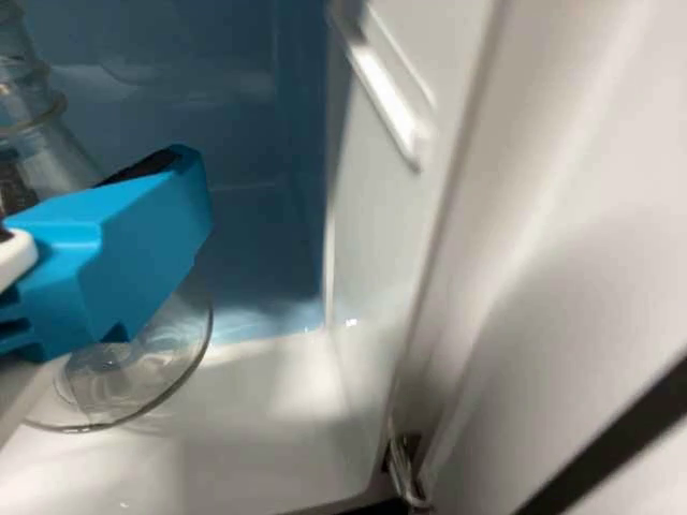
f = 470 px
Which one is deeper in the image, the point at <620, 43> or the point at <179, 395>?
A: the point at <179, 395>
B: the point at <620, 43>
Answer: A: the point at <179, 395>
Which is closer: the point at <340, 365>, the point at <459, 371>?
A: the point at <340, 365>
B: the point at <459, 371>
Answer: B: the point at <459, 371>
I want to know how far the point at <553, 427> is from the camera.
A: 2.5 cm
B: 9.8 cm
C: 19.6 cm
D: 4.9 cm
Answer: B: 9.8 cm
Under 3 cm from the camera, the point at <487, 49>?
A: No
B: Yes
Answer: A: No
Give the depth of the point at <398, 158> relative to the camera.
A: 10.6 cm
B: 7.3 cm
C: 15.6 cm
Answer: A: 10.6 cm
